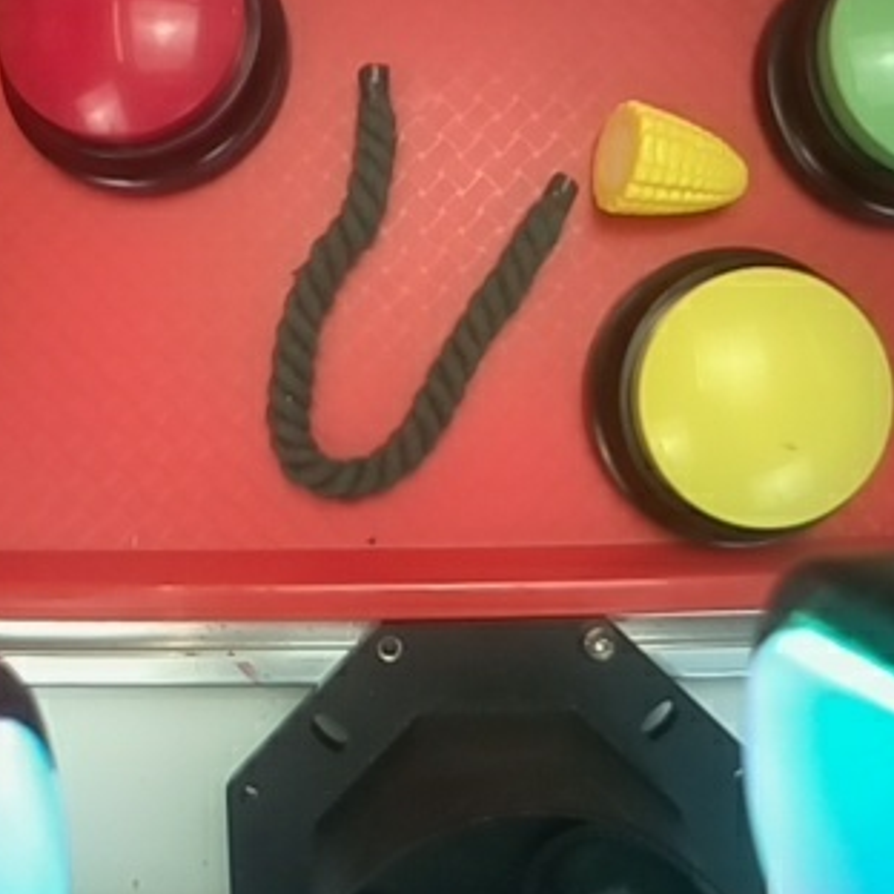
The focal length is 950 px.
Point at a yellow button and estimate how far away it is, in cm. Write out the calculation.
Pixel: (763, 399)
Opposite edges: (763, 267), (763, 528)
Span in the image = 528 − 267 = 261 px
Actual span ≈ 7.1 cm
Distance = focal length × actual span / span in the image = 950 × 7.1 / 261 = 25.8 cm
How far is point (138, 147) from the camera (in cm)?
26.5
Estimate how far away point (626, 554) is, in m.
0.283
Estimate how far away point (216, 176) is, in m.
0.286
